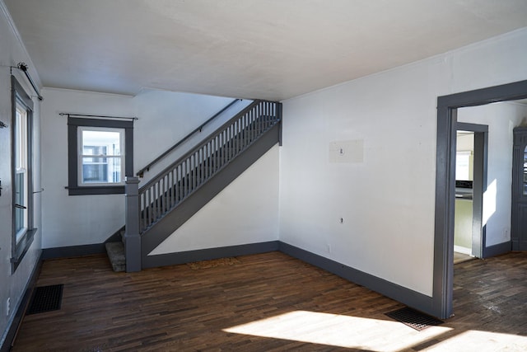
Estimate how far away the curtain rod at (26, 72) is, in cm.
306.2
